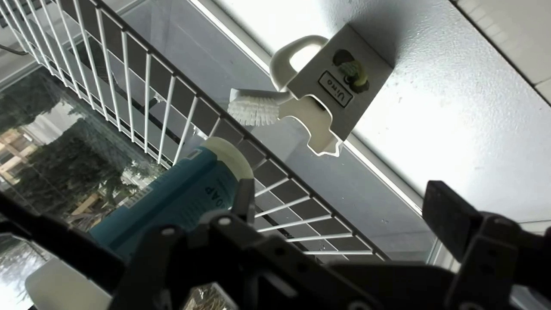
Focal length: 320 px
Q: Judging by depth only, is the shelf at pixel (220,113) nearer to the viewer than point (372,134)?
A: Yes
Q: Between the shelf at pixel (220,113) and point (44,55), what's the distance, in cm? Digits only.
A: 34.1
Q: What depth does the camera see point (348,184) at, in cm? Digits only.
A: 82.3
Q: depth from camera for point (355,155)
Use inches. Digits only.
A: 28.1
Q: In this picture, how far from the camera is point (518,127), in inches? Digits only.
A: 18.9
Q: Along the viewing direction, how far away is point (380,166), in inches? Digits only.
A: 27.9
